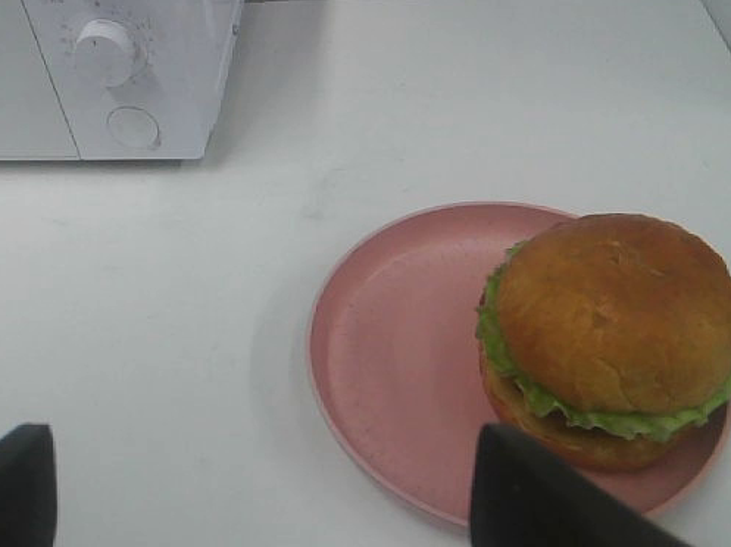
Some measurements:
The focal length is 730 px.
Q1. Quick one: depth of the pink plate at column 397, row 356, in millimeters? Tell me briefly.
A1. 419 mm or so.

Q2. So if I just push forward from here, do I pass within 50 mm of the knob at column 106, row 50?
A2. No.

Q3. Which is closer to the gripper's jaws: the burger at column 611, row 334, or the white microwave at column 15, row 62? Tell me briefly.
A3. The burger is nearest.

Q4. I want to know the distance between the gripper fingertips and the round button at column 134, row 125. Answer in millimeters. Tell me briefly.
A4. Something like 424 mm.

Q5. Should the end effector go left or right so it's aligned with the pink plate at column 397, row 356? Tell me briefly.
A5. Looks like right.

Q6. What distance along the pointing axis separates the jaws from the knob at column 106, row 50, in millimeters? Tell me briefly.
A6. Around 369 mm forward.

